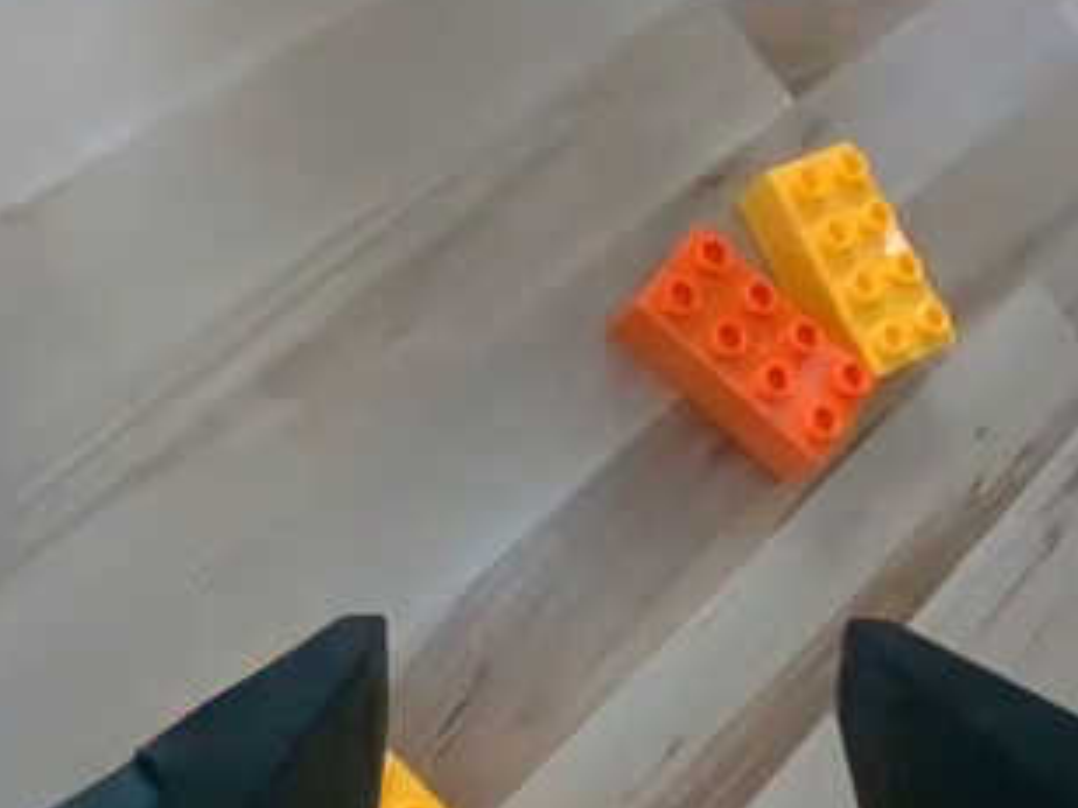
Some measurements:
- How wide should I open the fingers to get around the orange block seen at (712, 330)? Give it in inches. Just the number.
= 1.4
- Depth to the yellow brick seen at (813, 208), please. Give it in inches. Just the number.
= 12.1
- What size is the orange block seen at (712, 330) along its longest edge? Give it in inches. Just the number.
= 2.5
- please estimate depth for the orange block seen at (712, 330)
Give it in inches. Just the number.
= 11.3
